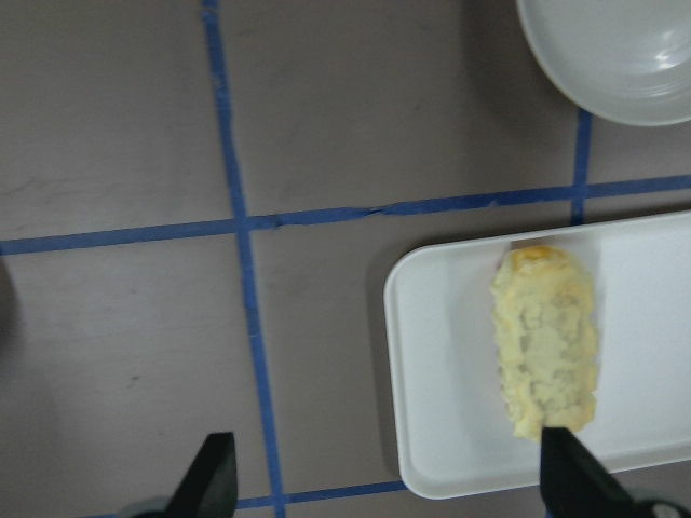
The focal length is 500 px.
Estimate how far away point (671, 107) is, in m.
0.32
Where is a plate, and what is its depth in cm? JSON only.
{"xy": [459, 448], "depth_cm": 41.4}
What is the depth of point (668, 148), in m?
0.35
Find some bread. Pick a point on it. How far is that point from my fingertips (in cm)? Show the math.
Where the fingertips would meet: pixel (385, 443), depth ≈ 16.0 cm
Bread: pixel (541, 286), depth ≈ 33.0 cm
Ahead = object depth - fingertip depth = 33.0 - 16.0 = 17.0 cm
Right of the fingertips ≈ 11.4 cm
Down from the fingertips ≈ -4.0 cm
Total distance = sqrt(ahead^2 + right^2 + down^2) = sqrt(17.0^2 + 11.4^2 + (-4.0)^2) = 20.9 cm
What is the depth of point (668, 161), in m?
0.35
